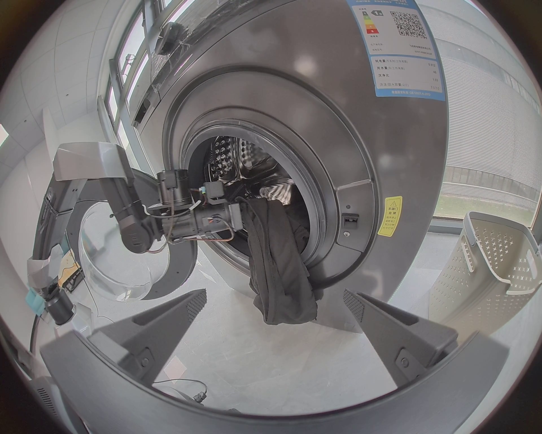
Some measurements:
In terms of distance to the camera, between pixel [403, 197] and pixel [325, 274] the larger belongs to pixel [325, 274].
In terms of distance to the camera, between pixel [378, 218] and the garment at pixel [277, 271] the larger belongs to the garment at pixel [277, 271].
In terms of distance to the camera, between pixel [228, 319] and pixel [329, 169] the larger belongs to pixel [228, 319].
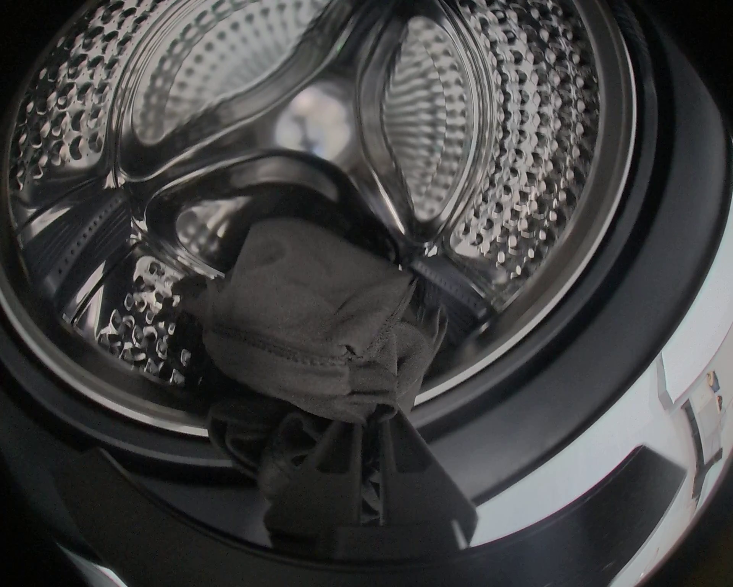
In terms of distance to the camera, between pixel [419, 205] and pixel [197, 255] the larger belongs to pixel [419, 205].
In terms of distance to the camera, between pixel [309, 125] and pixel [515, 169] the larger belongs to pixel [515, 169].
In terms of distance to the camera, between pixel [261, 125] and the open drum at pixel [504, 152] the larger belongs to the open drum at pixel [504, 152].
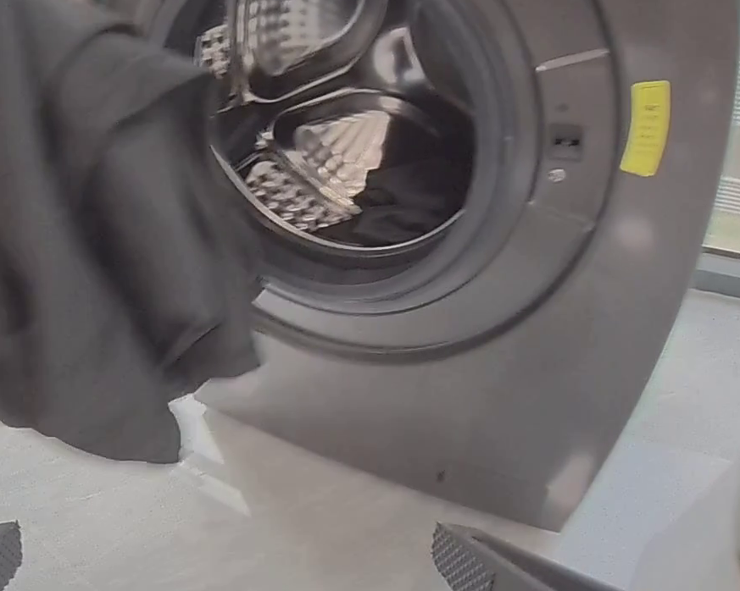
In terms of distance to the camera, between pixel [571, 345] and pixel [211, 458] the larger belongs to pixel [211, 458].
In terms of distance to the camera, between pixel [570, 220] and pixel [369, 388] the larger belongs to pixel [369, 388].
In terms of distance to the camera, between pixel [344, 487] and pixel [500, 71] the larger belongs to pixel [344, 487].
